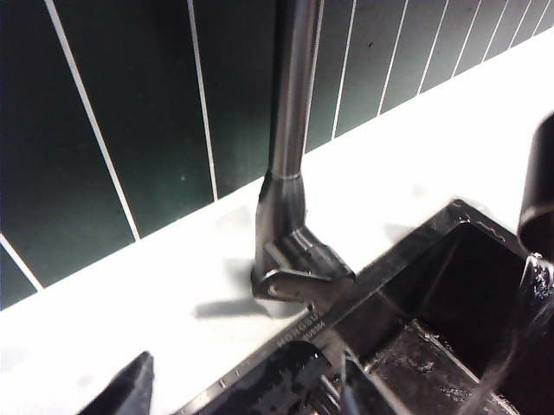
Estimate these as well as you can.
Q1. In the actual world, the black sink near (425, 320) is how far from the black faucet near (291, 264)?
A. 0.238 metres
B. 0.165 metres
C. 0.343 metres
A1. C

